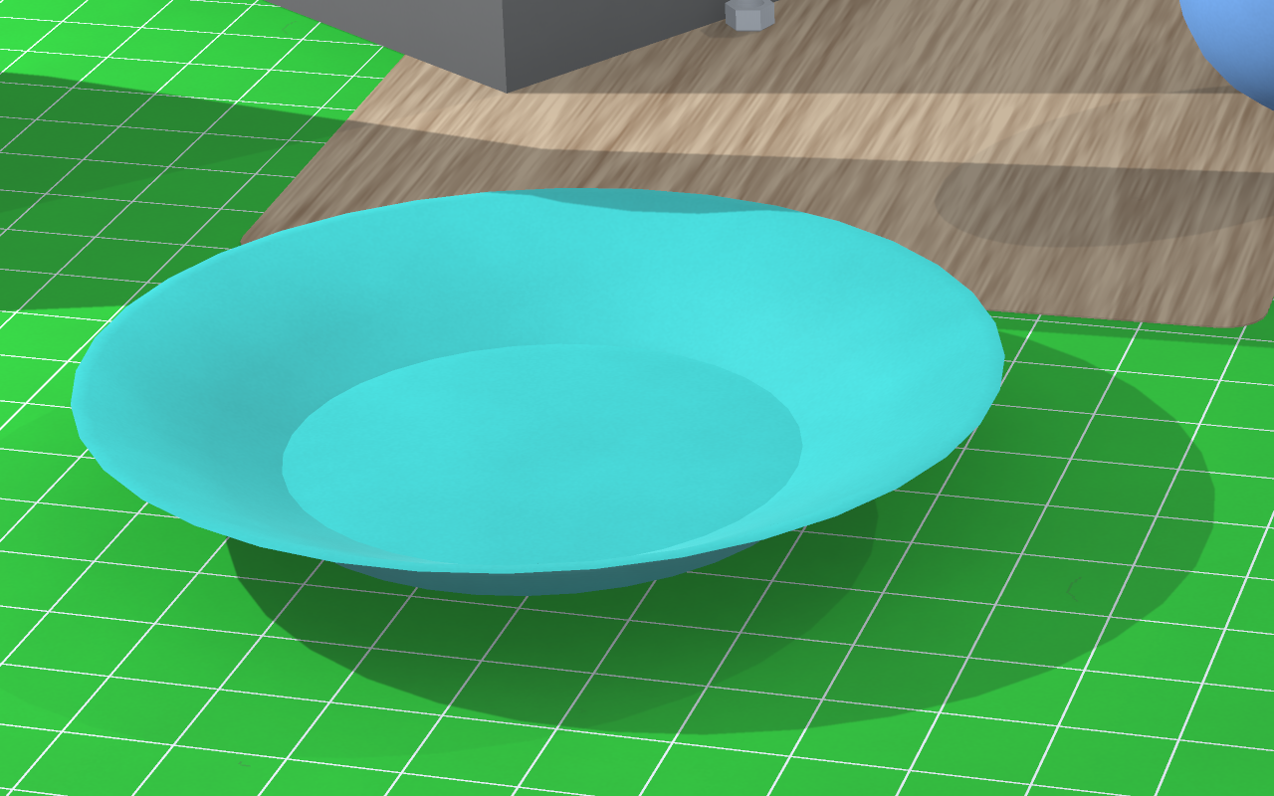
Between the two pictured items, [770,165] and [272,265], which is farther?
[770,165]

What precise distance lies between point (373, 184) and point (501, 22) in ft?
0.195

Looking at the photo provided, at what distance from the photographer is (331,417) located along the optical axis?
866mm

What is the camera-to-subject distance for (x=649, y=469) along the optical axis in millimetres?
841

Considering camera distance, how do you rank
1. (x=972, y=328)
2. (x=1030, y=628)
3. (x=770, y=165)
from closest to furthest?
(x=1030, y=628) → (x=972, y=328) → (x=770, y=165)

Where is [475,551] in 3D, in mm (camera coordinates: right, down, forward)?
(-28, 27, 813)

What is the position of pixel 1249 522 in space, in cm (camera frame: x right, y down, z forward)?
(10.7, 2.2, 82.1)

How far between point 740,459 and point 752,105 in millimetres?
185

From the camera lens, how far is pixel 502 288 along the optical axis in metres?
0.902

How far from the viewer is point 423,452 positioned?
2.791ft

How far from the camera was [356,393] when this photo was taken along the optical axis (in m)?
0.875

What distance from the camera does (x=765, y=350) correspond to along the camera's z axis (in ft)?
2.883

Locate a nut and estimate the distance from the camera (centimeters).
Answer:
(749,14), 105.3 centimeters

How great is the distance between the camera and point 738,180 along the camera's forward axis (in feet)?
3.196

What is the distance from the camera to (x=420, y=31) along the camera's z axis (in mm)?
1043

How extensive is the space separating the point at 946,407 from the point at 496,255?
0.386 ft

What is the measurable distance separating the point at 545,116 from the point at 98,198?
0.100m

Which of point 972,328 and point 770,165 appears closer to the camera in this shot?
point 972,328
